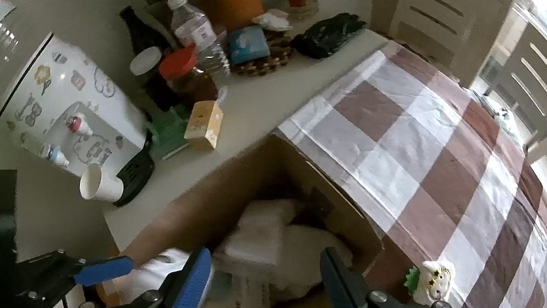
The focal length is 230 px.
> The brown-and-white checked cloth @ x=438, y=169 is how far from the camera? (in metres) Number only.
0.313
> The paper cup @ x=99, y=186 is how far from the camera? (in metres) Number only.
0.333
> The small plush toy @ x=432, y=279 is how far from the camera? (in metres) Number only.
0.239
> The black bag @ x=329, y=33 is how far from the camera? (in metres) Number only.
0.418
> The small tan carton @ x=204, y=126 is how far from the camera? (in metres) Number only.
0.372
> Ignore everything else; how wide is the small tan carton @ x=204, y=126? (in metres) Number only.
0.060
